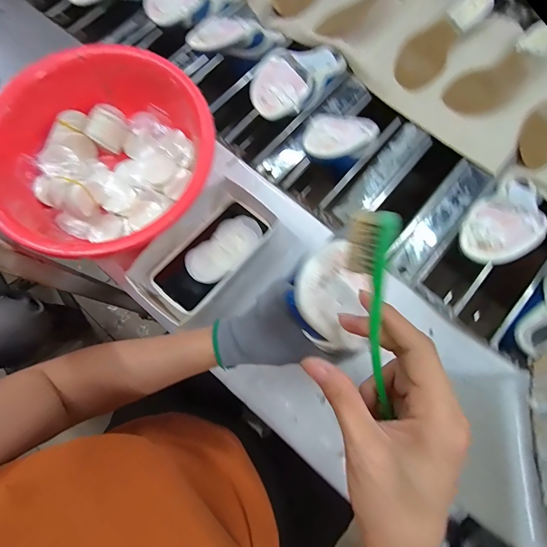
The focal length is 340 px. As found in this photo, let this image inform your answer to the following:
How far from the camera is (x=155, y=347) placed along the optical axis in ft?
1.126

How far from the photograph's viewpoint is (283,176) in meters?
0.554

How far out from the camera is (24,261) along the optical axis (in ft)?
1.390

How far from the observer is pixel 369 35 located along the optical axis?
623 mm

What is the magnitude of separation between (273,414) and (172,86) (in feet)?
1.455

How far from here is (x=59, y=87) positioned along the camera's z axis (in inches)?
17.68

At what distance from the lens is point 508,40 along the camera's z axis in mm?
592

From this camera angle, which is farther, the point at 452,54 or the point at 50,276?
the point at 452,54

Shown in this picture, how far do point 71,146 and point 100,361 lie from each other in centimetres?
31.9

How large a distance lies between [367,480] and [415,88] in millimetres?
636

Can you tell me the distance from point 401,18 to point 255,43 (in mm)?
293

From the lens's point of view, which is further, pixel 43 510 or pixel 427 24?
pixel 427 24

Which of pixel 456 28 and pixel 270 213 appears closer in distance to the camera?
pixel 270 213

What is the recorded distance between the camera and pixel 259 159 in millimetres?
554

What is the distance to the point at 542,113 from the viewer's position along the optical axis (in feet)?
1.825

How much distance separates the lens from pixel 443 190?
55.0cm

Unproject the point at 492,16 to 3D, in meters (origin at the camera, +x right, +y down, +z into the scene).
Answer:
(0.405, -0.477, 0.611)

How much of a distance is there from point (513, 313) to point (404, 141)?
0.319 m

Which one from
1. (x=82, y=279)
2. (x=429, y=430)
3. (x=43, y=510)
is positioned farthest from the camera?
(x=82, y=279)

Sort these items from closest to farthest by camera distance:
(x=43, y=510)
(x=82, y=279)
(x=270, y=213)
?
(x=43, y=510), (x=270, y=213), (x=82, y=279)

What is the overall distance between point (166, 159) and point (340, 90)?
0.346m

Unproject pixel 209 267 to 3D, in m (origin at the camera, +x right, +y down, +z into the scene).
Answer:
(-0.084, -0.008, 0.442)

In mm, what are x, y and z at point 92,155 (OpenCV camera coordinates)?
(-267, -174, 490)
